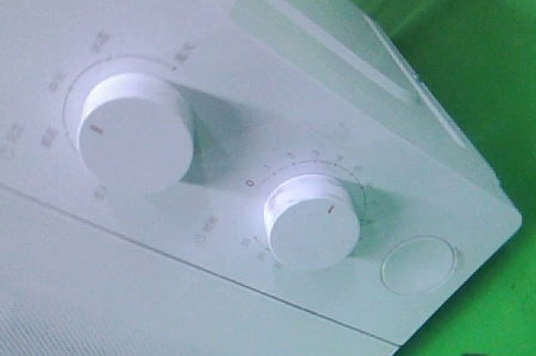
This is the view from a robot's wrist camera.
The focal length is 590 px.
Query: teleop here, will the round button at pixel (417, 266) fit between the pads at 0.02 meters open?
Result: No.
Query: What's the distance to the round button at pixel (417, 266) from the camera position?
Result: Approximately 26.6 centimeters.
